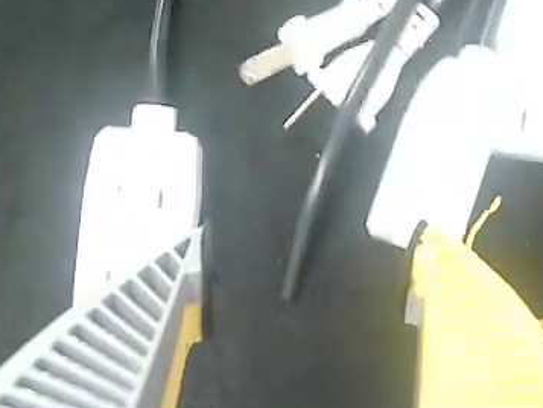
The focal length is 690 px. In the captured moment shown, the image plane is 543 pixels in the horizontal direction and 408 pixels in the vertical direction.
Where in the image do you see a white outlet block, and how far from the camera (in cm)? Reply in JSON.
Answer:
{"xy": [137, 192], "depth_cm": 19.2}

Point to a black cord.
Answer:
(321, 166)

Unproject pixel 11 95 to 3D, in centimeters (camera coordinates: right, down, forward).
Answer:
(-7.8, -3.3, 20.7)

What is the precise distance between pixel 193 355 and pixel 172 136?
64mm

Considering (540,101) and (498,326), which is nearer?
(498,326)

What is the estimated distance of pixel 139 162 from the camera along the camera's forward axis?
0.192 m

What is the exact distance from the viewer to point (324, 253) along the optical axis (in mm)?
204

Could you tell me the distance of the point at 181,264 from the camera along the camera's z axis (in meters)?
0.119

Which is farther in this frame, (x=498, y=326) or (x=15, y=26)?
(x=15, y=26)

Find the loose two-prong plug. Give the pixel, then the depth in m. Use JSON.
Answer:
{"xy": [333, 41], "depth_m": 0.197}

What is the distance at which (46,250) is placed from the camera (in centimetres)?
20.8

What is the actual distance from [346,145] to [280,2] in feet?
0.155

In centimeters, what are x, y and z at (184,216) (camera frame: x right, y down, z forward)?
(-2.4, 0.4, 19.2)

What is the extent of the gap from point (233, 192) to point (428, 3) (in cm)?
7.9

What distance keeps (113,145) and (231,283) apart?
0.053 meters

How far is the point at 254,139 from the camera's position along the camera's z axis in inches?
8.02

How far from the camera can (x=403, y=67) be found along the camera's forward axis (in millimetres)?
200

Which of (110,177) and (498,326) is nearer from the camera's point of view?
(498,326)

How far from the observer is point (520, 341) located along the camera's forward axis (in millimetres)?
97

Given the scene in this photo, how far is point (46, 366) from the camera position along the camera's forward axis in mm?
95
